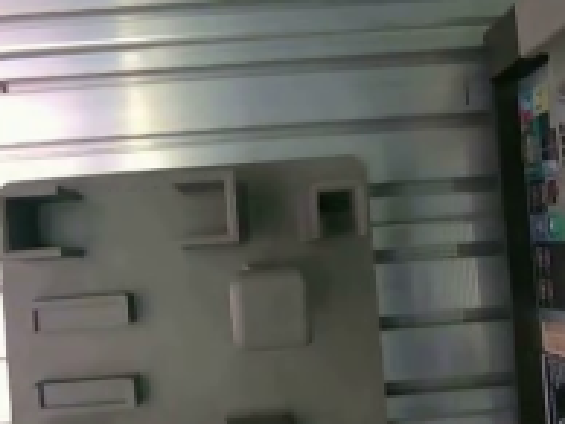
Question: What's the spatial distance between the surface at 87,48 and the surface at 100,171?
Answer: 7.6 cm.

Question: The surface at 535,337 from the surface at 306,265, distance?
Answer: 13.7 cm.

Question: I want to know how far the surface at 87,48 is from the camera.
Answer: 37.7 cm.

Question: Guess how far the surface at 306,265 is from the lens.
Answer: 36.9 cm.

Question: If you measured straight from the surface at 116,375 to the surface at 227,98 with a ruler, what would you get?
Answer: 17.6 cm.

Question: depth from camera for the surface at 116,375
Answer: 35.6 cm.

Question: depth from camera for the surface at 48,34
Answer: 37.6 cm.

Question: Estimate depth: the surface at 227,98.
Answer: 37.9 cm.

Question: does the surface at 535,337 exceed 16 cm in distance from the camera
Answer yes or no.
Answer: Yes.

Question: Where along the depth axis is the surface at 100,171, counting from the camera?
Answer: 37.1 cm.

